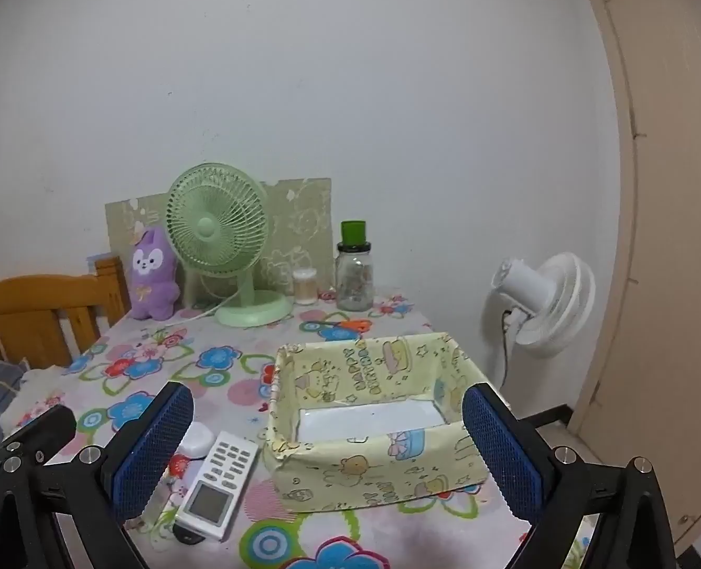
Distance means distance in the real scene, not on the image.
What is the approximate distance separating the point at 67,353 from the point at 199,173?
782 mm

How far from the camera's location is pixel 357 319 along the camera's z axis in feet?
2.112

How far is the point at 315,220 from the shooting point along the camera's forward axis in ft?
2.478

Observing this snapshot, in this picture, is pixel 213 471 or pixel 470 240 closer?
pixel 213 471

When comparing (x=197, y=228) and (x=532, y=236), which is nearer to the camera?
(x=197, y=228)

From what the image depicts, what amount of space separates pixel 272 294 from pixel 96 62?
2.707ft

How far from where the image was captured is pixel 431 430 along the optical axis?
0.215m

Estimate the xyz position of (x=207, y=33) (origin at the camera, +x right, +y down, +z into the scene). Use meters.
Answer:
(-0.332, -0.621, 0.553)

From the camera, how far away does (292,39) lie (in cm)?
60.1

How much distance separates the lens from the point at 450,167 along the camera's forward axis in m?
0.762

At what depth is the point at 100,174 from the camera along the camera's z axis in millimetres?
612

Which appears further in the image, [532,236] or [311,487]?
[532,236]

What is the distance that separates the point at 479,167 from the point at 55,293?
4.051 feet

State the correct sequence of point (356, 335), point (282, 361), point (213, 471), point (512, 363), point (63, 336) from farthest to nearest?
point (512, 363)
point (63, 336)
point (356, 335)
point (282, 361)
point (213, 471)

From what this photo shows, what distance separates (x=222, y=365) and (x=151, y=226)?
45.0cm

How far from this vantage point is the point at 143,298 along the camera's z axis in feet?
2.042

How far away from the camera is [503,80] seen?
70.0 cm

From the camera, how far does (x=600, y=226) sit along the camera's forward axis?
0.887 metres

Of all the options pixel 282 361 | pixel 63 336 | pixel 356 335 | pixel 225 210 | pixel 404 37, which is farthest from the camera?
pixel 63 336

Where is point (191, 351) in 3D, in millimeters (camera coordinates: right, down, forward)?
(-280, 118, 512)

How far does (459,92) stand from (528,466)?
0.873 m

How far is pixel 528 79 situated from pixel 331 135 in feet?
2.053

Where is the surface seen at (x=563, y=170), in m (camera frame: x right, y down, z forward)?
(0.672, -0.359, 0.807)
